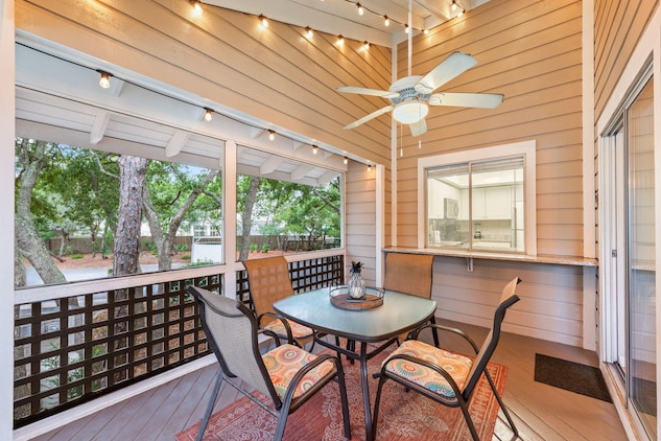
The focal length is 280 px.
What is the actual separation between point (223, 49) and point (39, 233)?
2.01 metres

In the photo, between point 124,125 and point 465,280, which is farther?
point 465,280

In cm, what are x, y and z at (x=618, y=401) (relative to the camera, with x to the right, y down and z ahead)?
(213, 134, 210)

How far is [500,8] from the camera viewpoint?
3722 millimetres

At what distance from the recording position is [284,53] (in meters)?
2.98

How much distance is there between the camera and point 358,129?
399cm

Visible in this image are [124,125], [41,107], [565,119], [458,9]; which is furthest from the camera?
[458,9]

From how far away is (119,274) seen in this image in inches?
91.3

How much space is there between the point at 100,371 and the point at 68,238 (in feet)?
3.62

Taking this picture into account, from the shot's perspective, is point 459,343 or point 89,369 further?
point 459,343

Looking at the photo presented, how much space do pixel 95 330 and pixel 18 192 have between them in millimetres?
1145

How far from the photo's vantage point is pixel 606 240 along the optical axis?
2633 mm

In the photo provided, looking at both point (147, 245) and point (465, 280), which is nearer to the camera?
point (147, 245)

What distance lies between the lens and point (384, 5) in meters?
3.64

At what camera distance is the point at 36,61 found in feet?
6.08

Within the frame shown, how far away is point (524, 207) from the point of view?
11.8 ft

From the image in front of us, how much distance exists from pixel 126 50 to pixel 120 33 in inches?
4.0

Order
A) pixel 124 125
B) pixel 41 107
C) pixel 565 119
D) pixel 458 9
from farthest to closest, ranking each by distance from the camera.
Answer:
pixel 458 9 → pixel 565 119 → pixel 124 125 → pixel 41 107

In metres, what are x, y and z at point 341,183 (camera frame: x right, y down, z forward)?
(0.20, -0.64, 4.89)

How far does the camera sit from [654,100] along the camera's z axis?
4.84 ft

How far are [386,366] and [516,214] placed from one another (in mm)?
2918

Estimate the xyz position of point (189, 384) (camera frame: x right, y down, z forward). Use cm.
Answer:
(-125, 145, 250)

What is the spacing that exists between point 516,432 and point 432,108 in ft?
12.7
